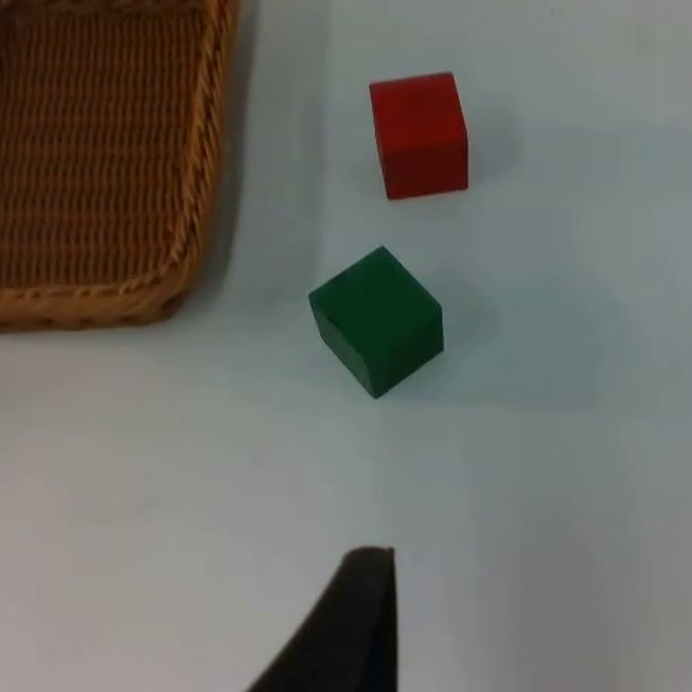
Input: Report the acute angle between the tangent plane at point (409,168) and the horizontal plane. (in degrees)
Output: 87
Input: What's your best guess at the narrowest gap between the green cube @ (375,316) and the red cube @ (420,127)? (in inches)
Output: 2.5
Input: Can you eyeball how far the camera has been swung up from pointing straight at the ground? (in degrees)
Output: 29
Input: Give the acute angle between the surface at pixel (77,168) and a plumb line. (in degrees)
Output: 90
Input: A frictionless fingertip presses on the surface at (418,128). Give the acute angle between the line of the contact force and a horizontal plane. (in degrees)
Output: 88
